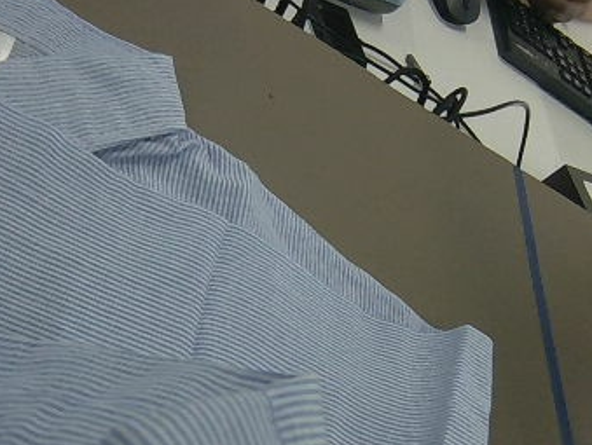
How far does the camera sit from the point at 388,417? 37.2 cm
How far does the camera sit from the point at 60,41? 38.4 cm
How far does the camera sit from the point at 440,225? 50.6 cm
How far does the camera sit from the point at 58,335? 29.3 cm
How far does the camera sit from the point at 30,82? 35.5 cm
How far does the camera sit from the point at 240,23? 49.4 cm
